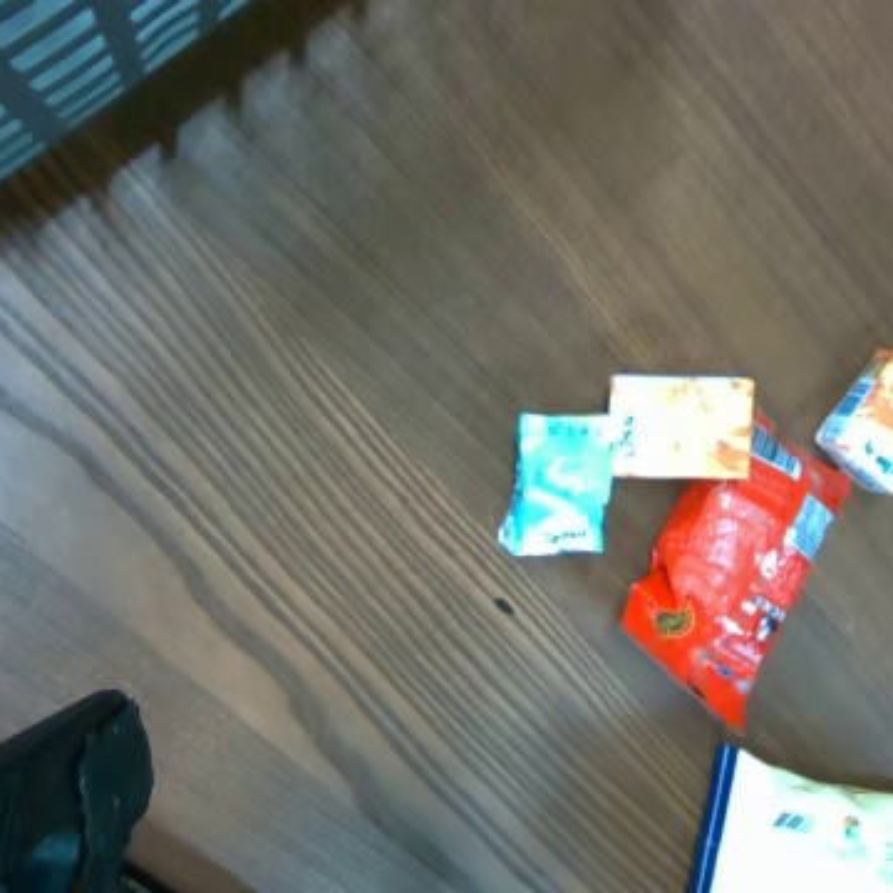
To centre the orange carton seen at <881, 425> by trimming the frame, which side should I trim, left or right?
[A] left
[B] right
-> [A] left
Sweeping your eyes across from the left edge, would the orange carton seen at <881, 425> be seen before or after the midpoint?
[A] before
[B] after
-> [B] after
